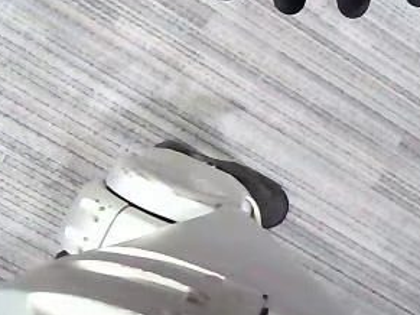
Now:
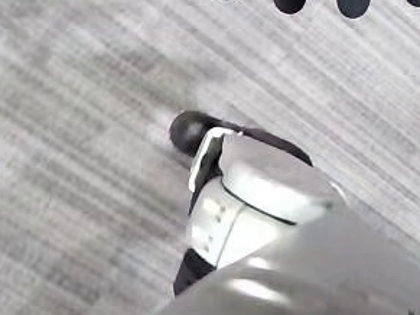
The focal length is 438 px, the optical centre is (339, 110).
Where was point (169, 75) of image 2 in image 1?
[221, 28]
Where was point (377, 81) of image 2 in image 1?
[414, 21]
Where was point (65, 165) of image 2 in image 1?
[138, 114]
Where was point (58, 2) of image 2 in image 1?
out of view
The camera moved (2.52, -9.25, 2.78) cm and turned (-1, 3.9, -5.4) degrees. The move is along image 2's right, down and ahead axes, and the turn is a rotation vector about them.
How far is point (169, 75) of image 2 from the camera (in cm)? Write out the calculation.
Same point in image 1: (221, 28)
Lens distortion: small
With the camera's turn undone = (221, 28) rotated by (1, -3.9, 5.4) degrees = (197, 6)
Shift in y = 6 - 75 = -69 px
Pixels from centre = 6 - 110 = -104 px
Depth = (focal length · move down - pixels from centre · move ahead) / shift = (438 · (-9.25) - (-104) · 2.78) / (-69) = (-4051.5 - (-289.12)) / (-69) = -3762.38 / (-69) = 54.5 cm
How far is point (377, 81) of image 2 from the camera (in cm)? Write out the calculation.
Same point in image 1: (414, 21)
Lens distortion: small
With the camera's turn undone = (414, 21) rotated by (1, -3.9, 5.4) degrees = (392, 20)
Shift in y = 20 - 81 = -61 px
Pixels from centre = 20 - 110 = -90 px
Depth = (focal length · move down - pixels from centre · move ahead) / shift = (438 · (-9.25) - (-90) · 2.78) / (-61) = (-4051.5 - (-250.2)) / (-61) = -3801.3 / (-61) = 62.3 cm
